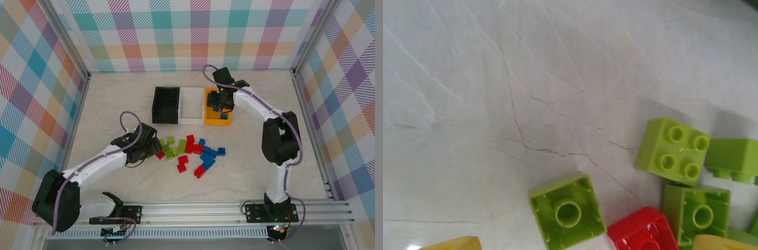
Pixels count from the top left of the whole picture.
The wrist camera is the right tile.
Q: Guess how far the studs-up lime green brick near (672, 152) is from the lens. In centimetres, please. Leave out the unit.
A: 14.0
Q: Please state the horizontal and vertical adjustment that aligns the gripper's axis with the studs-up lime green brick near (672, 152). In centimetres, please. Leave out the unit. Count right and down as positive.
A: [4.9, -1.2]
Q: What is the depth gap between the gripper fingertips and the upside-down lime green brick near (567, 213), along the approach direction only in centimetres? Leave out the unit.
A: 3.8
Q: lateral delta fingertips to the upside-down red brick near (646, 246)
In centimetres, please. Leave out the unit. Positive means right.
A: 3.3
